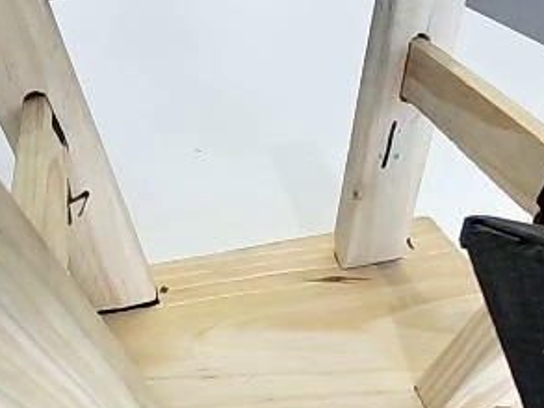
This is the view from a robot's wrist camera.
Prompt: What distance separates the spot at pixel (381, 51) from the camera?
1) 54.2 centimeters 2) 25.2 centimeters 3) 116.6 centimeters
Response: 2

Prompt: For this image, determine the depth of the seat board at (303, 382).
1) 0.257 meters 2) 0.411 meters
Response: 1

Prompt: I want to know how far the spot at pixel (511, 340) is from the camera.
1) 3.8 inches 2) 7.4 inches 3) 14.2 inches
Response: 1

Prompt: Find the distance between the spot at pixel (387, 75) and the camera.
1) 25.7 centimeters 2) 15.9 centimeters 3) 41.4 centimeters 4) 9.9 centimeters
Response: 1

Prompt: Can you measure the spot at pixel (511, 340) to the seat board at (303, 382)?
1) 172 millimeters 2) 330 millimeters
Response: 1

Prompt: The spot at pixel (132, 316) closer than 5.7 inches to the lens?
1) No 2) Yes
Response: 1

